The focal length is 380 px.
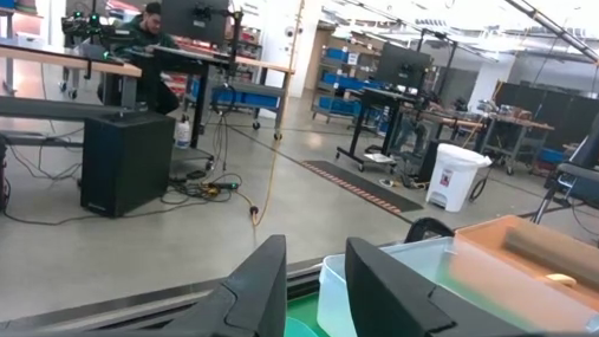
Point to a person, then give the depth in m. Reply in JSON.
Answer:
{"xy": [152, 23], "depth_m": 2.822}

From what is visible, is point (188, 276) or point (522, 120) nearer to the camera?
point (188, 276)

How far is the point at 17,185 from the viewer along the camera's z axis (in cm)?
240.1

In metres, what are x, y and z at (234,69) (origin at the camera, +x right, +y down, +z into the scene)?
(-0.556, -0.841, 3.275)

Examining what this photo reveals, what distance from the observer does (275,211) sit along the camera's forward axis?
2.996 meters

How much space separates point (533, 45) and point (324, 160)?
10.524 ft

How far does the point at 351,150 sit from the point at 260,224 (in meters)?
2.493

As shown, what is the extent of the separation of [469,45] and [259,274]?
6148mm

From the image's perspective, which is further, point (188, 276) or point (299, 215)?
point (299, 215)

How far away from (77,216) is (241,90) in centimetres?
286.3

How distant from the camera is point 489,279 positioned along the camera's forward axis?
510 millimetres

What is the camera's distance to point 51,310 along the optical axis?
1.470 m

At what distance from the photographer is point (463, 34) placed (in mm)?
5528

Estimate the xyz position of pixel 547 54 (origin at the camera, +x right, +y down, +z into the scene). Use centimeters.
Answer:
(324.7, -148.2, 520.2)

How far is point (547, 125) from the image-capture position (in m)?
5.297

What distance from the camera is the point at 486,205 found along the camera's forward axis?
4278 millimetres

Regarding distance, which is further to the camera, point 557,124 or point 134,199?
point 557,124

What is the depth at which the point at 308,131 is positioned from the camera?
6.056m
